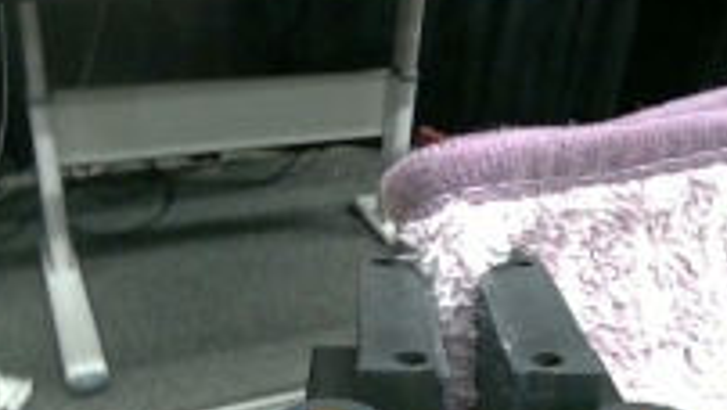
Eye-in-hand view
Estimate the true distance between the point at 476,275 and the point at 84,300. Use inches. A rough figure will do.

roughly 59 in

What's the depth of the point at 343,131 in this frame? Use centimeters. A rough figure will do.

roughly 178 cm

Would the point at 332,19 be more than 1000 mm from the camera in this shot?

yes

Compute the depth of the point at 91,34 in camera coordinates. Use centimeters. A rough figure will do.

roughly 171 cm

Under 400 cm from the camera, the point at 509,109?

yes

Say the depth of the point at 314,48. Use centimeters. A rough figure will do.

roughly 203 cm

